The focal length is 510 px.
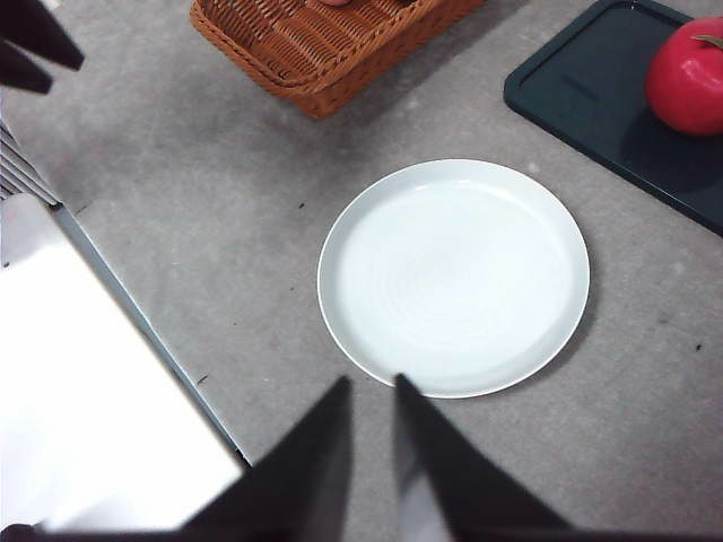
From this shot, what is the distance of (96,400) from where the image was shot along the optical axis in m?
0.379

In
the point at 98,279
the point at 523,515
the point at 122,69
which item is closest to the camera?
the point at 523,515

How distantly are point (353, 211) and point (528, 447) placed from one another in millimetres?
205

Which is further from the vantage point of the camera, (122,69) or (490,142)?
(122,69)

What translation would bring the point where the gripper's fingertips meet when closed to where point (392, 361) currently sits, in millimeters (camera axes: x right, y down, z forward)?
(14, 33, 219)

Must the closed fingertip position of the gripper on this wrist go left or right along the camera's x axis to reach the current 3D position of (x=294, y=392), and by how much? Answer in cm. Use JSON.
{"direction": "left", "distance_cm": 5.3}

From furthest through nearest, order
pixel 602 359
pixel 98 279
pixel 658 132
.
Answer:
pixel 98 279, pixel 658 132, pixel 602 359

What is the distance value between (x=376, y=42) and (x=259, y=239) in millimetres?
186

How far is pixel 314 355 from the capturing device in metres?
0.361

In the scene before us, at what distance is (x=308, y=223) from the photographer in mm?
417

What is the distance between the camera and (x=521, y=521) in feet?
0.220

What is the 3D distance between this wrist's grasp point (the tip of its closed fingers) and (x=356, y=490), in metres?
0.219

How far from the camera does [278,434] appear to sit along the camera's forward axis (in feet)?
1.117

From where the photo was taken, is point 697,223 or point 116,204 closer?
point 697,223

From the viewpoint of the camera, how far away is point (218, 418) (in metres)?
0.354

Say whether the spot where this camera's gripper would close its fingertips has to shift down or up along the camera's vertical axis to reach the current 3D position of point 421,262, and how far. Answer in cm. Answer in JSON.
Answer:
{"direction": "up", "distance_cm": 3.5}

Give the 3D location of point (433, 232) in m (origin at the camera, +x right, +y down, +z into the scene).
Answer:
(0.048, -0.028, 0.385)

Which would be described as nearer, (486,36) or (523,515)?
(523,515)

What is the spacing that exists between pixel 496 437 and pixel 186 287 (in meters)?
0.260

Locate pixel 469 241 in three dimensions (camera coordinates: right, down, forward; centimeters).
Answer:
(7.3, -2.1, 37.6)

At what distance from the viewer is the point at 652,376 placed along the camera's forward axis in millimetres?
312

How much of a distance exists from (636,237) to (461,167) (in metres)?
0.133

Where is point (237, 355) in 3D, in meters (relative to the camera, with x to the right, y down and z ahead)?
(-0.097, 0.063, 0.373)

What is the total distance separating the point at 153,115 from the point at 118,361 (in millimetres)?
260

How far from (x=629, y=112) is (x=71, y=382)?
1.570 feet

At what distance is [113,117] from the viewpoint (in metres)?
0.526

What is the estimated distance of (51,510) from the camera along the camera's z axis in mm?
346
